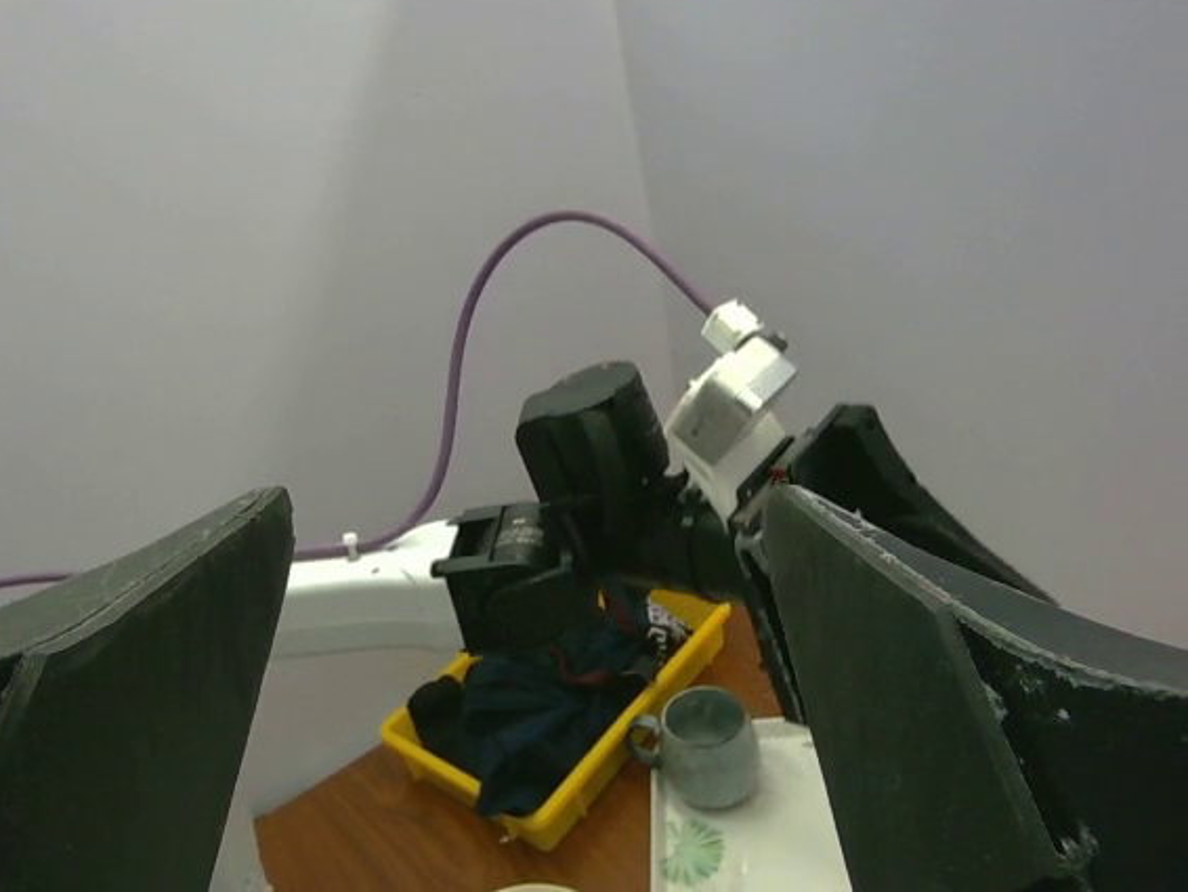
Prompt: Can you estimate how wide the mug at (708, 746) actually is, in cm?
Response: 9.7 cm.

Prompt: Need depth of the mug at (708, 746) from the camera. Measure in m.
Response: 0.754 m.

